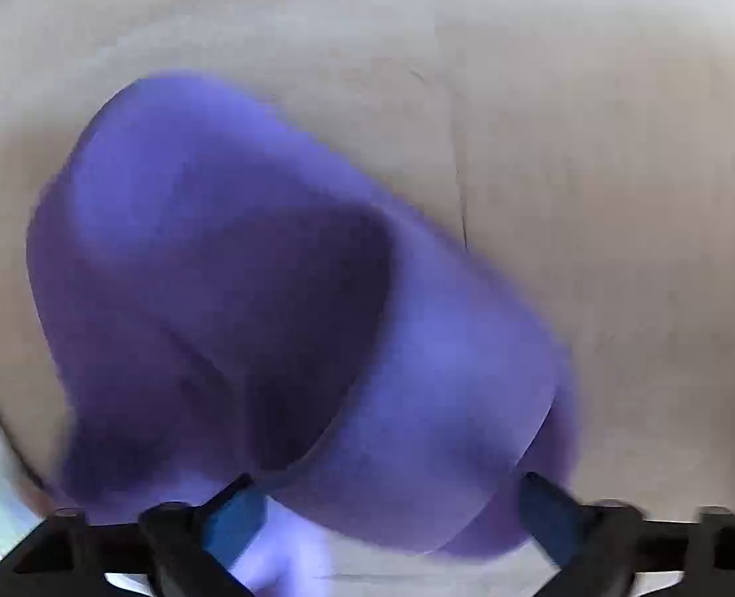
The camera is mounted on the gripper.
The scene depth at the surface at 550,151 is 0.17 m.
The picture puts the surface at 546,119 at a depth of 0.17 m.
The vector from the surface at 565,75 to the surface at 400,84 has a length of 0.06 m.
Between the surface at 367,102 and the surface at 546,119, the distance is 0.07 m.
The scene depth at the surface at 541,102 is 0.17 m.
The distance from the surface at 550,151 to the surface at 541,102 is 0.02 m.
